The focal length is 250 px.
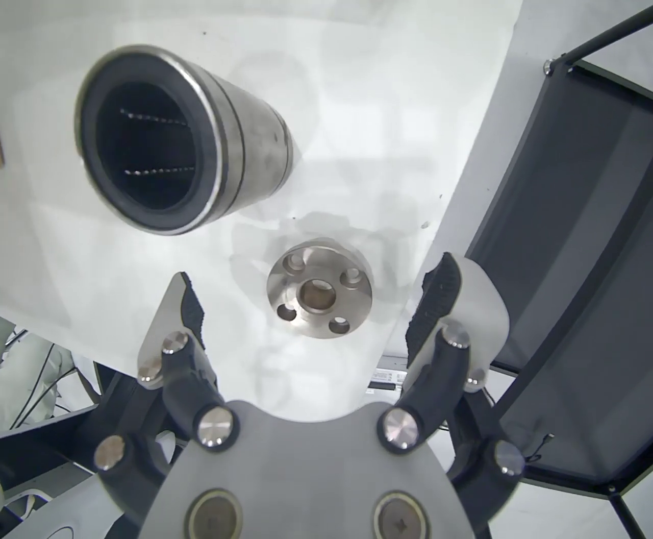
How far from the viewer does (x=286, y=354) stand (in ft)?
0.583

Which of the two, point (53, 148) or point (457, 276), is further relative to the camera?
point (53, 148)

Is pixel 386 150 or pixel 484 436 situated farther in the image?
pixel 386 150

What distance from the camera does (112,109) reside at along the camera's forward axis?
68 mm

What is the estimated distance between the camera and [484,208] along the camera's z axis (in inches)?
25.18

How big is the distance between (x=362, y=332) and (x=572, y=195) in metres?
0.739

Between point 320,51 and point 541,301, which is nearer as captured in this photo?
point 320,51

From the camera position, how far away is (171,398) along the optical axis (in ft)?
0.222

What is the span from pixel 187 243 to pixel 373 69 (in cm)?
14.2

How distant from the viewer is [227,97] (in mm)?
68

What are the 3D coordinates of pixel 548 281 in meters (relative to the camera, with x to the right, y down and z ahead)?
(0.636, 0.060, 0.619)

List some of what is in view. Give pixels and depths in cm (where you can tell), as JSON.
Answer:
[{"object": "dark bore", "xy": [179, 138], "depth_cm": 9.6}, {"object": "small round steel flange", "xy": [318, 295]}]

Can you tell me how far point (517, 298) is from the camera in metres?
0.656

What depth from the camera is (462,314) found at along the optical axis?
80mm

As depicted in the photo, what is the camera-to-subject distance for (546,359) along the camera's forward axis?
335 mm

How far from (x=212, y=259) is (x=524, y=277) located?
0.800 meters

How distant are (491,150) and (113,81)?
30.06 inches

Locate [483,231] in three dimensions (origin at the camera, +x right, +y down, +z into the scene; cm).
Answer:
(44.9, -7.4, 63.0)
